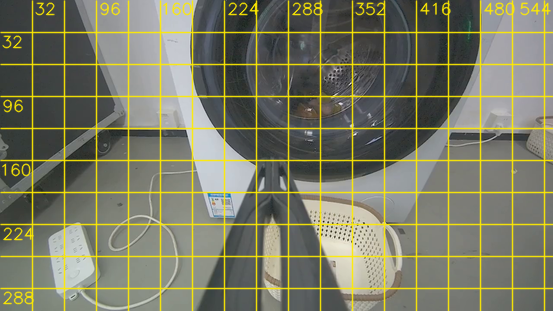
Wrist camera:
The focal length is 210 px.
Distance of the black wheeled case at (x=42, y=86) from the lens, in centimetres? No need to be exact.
68
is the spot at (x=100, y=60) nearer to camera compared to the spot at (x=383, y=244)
no
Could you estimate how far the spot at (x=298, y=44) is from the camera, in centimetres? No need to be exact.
41
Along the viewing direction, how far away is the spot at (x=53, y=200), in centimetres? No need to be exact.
79
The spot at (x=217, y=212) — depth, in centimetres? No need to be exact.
65
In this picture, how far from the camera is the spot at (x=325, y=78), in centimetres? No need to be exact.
45
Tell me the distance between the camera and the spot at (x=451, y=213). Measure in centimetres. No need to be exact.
70
